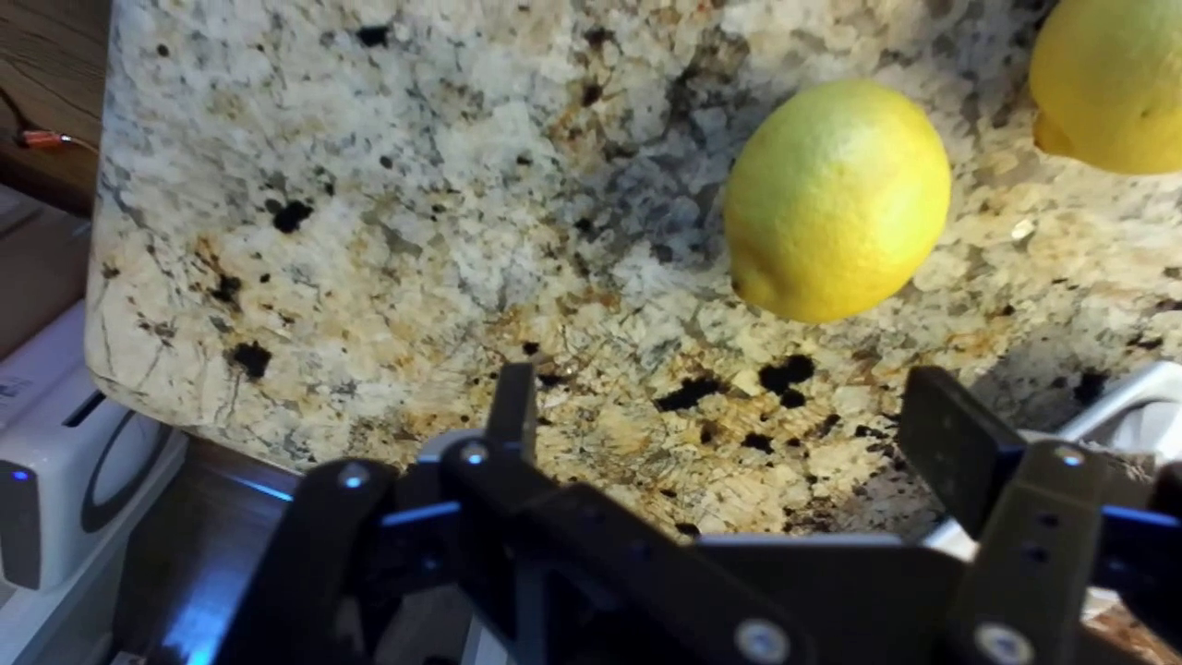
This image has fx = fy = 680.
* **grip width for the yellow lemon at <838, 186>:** 59 mm
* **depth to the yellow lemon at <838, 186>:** 171 mm
